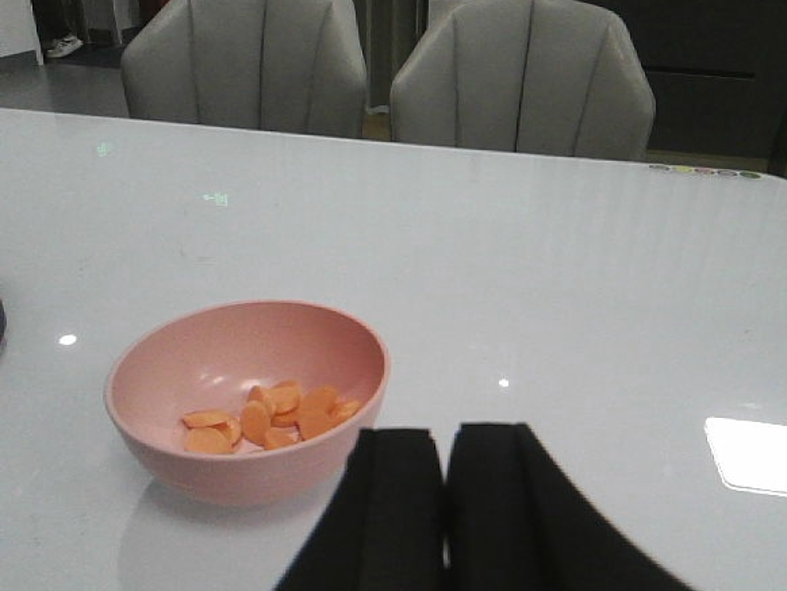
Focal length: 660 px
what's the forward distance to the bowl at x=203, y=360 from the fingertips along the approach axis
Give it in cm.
24.0 cm from the fingertips.

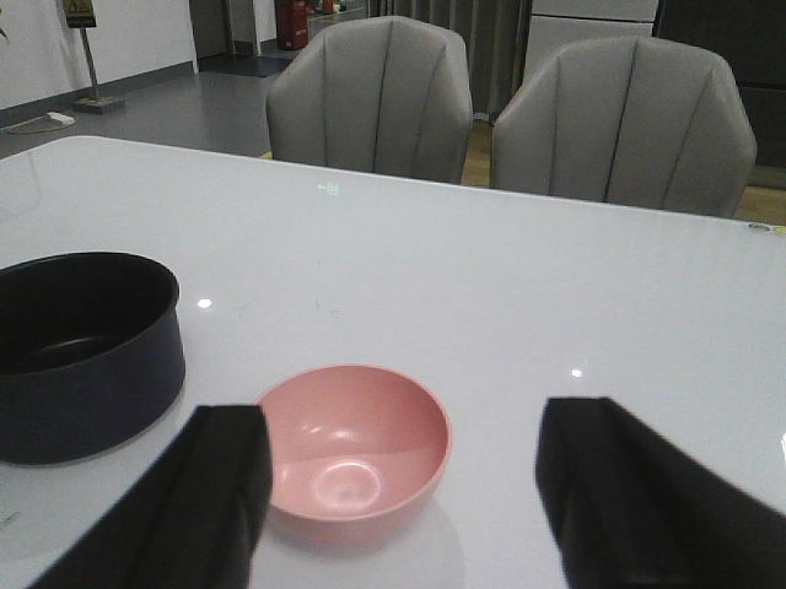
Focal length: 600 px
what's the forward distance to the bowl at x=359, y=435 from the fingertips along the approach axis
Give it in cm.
25.9 cm from the fingertips.

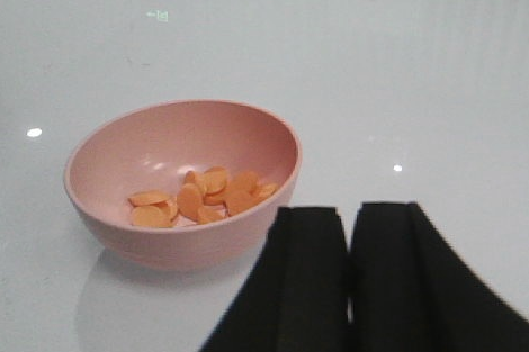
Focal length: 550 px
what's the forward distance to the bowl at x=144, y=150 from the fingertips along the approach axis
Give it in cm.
23.8 cm from the fingertips.

